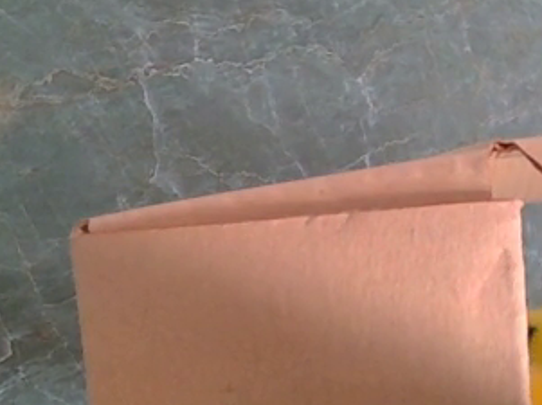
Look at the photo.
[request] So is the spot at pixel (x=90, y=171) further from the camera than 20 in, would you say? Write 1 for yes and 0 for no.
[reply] 0
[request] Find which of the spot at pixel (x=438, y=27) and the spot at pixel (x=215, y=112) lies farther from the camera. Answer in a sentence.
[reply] Of the pair the spot at pixel (x=438, y=27) and the spot at pixel (x=215, y=112), the one farther out is the spot at pixel (x=438, y=27).
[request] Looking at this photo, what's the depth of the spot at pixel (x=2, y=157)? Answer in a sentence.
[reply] Seen from the camera, the spot at pixel (x=2, y=157) lies at a depth of 9.1 in.
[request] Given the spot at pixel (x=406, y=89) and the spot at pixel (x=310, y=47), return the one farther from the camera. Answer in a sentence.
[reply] In this photo, of the spot at pixel (x=406, y=89) and the spot at pixel (x=310, y=47), the more distant one is the spot at pixel (x=406, y=89).
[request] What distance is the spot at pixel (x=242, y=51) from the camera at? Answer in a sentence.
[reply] By my estimate, the spot at pixel (x=242, y=51) is 12.8 in from the camera.
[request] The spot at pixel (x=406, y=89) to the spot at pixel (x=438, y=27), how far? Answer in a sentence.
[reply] The distance separating the spot at pixel (x=406, y=89) and the spot at pixel (x=438, y=27) is roughly 2.9 in.
